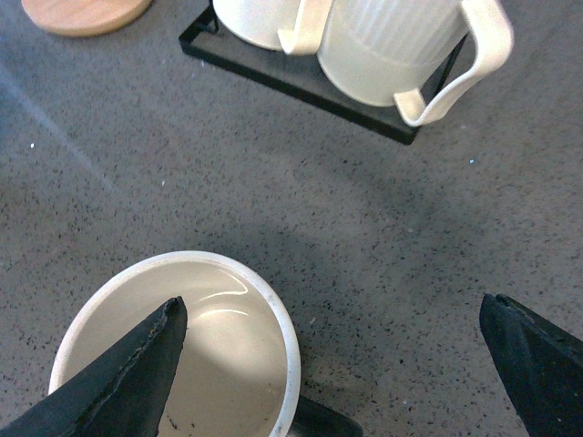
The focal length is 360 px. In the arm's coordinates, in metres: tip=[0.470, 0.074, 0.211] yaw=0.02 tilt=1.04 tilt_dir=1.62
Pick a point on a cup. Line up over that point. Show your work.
Cup: at (229, 346)
Where the gripper would land: (312, 371)
Gap right in the image: about -0.052 m
Gap up in the image: about 0.014 m
Image right, in the arm's axes = (cos(yaw), sin(yaw)) = (cos(0.02), sin(0.02)) = (1.000, 0.020)
Image up, in the arm's axes = (-sin(yaw), cos(yaw)) = (-0.020, 1.000)
Move = gap right * image right + gap up * image up = -0.052 * (1.000, 0.020) + 0.014 * (-0.020, 1.000) = (-0.052, 0.013) m
New position = tip + move = (0.470, 0.074) + (-0.052, 0.013) = (0.418, 0.087) m
Distance to move = sqrt((-0.052)^2 + 0.013^2) = 0.054 m
Lined up already (within 0.02 m)? 0.054 >= 0.02, so no
